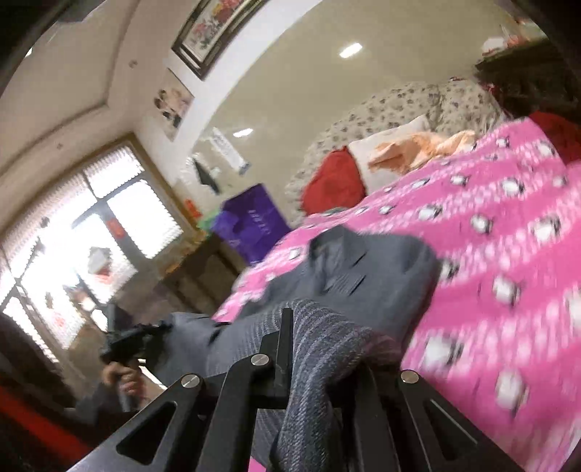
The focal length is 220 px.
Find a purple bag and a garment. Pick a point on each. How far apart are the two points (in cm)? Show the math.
Purple bag: pixel (249, 222), depth ≈ 101.1 cm
Garment: pixel (336, 276), depth ≈ 41.1 cm
Offset across the image ≈ 34.2 cm
Depth offset = 101.1 - 41.1 = 60.0 cm
Distance = √(offset across the image² + depth offset²) = √(34.2² + 60.0²) = 69.1 cm
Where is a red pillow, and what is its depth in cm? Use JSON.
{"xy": [336, 186], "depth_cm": 104.1}
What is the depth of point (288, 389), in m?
0.071
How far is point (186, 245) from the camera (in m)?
2.258
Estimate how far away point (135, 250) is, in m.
2.241
